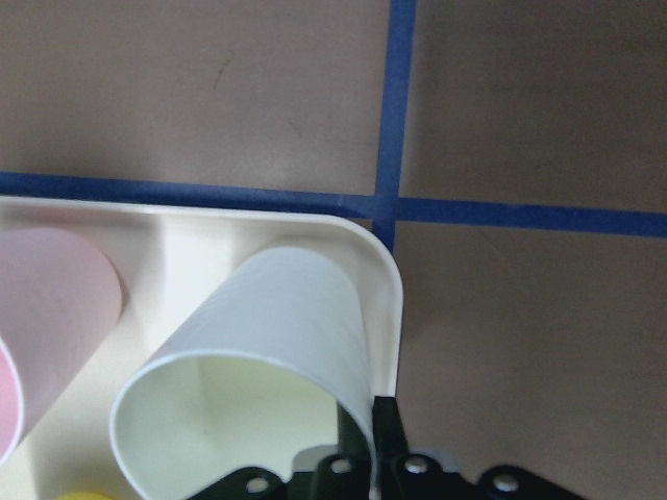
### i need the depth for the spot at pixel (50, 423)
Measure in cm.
24.0 cm

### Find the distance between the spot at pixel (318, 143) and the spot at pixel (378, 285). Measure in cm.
6.5 cm

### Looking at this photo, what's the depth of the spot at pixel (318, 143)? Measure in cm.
19.9 cm

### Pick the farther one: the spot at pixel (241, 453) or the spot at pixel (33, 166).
the spot at pixel (33, 166)

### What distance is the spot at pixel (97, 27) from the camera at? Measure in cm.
19.1 cm

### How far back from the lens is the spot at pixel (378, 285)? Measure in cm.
20.8 cm

